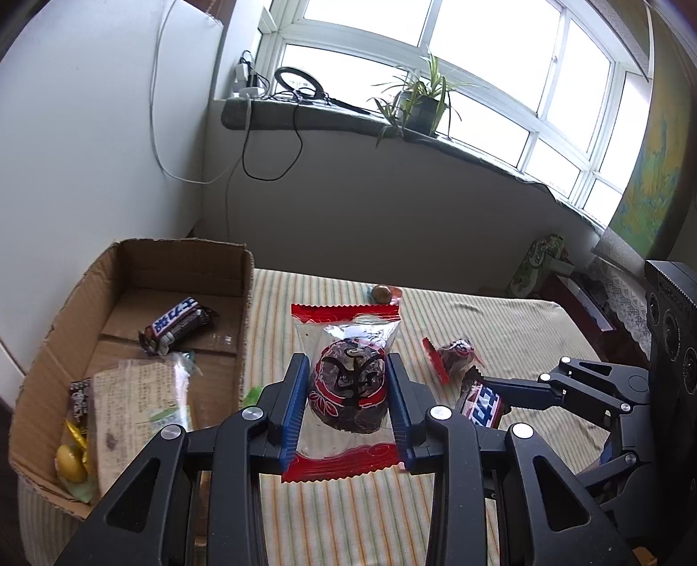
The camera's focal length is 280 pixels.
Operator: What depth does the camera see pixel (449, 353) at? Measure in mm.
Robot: About 264 mm.
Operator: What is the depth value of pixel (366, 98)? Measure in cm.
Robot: About 118.0 cm.
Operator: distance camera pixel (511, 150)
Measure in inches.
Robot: About 55.6 in.
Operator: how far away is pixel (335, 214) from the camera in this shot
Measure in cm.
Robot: About 71.2 cm.
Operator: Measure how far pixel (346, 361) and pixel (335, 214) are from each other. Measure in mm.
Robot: About 639 mm.
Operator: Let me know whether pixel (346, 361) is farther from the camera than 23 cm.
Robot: No.
